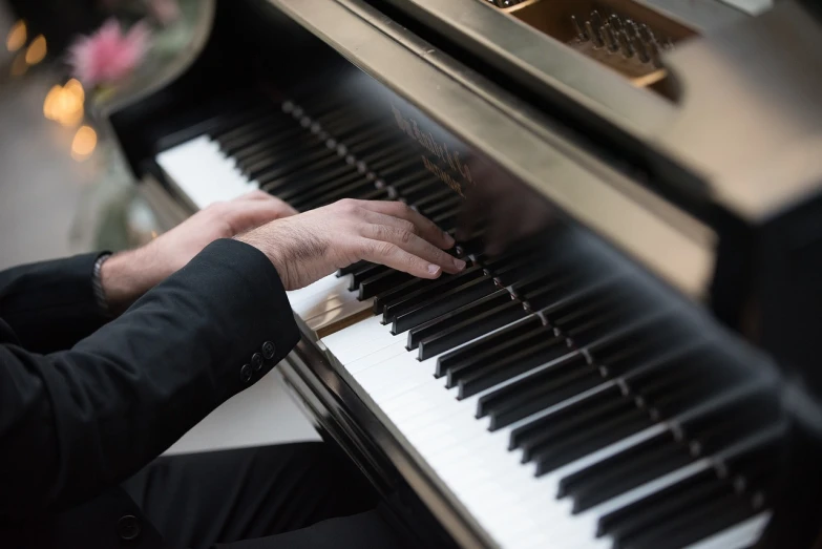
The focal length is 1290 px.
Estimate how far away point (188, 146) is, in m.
1.419
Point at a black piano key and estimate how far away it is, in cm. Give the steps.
Location: (625, 471)
Edge pixels: (560, 495), (682, 446)
Apparent size = √((682 - 560)² + (495 - 446)²) = 131 px
Actual size ≈ 9.6 cm
Distance from the camera = focal length · actual size / apparent size = 1290 · 9.6 / 131 = 94.5 cm
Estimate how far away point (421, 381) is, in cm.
104.4
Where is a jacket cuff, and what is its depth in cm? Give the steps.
Location: (246, 310)
Edge pixels: (227, 238), (262, 375)
Apparent size = √((262 - 227)² + (375 - 238)²) = 141 px
Actual size ≈ 11.4 cm
Distance from the camera = focal length · actual size / apparent size = 1290 · 11.4 / 141 = 104.3 cm
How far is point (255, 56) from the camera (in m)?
1.375
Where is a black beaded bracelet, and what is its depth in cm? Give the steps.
Location: (100, 284)
Edge pixels: (100, 254), (105, 315)
Apparent size = √((105 - 100)² + (315 - 254)²) = 61 px
Actual size ≈ 5.8 cm
Distance from the camera = focal length · actual size / apparent size = 1290 · 5.8 / 61 = 122.7 cm
